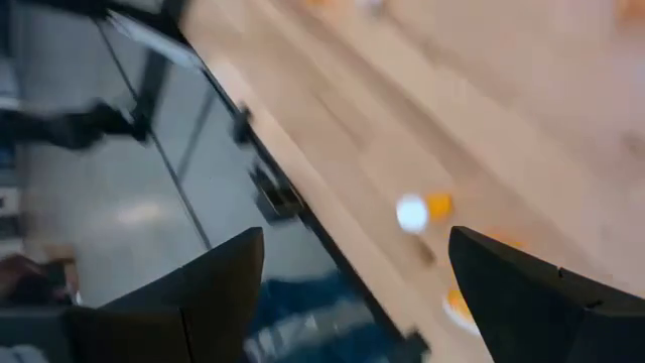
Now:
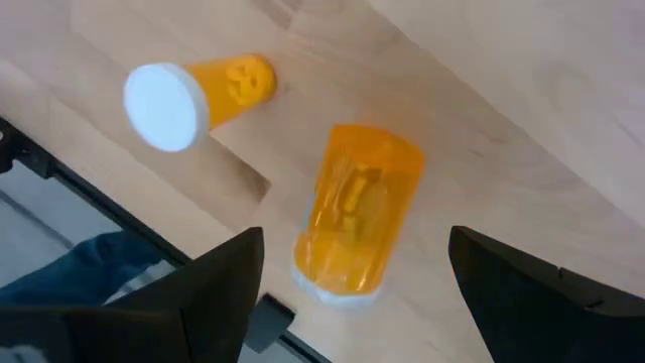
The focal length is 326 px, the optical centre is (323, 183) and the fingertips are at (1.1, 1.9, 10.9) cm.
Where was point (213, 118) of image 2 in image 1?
[430, 219]
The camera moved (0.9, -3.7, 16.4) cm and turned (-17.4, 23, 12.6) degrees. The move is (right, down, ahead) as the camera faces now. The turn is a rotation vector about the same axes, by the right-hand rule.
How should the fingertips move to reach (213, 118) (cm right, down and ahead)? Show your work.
Same point in image 1: (430, 219)
Lens distortion: small
With the camera's turn undone = (430, 219) rotated by (17.4, -23, -12.6) degrees = (290, 110)
Disparity in x = 290 - 213 = 77 px
Pixels from centre = 290 - 323 = -33 px
Depth = (focal length * move right - pixels from centre * move ahead) / disparity = (326 * 0.9 - (-33) * 16.4) / 77 = (293.4 - (-541.2)) / 77 = 834.6 / 77 = 10.8 cm
Right of the camera = (x - centre x) * depth / focal length = (213 - 323) * 10.8 / 326 = -3.6 cm
Down from the camera = (y - centre y) * depth / focal length = (118 - 183) * 10.8 / 326 = -2.2 cm
Offset = (right, down, depth) - fingertips = (-3.6, -2.2, 10.8) - (1.1, 1.9, 10.9) = (-4.7, -4.1, -0.1) cm
Would the fingertips close on that exact spot? no
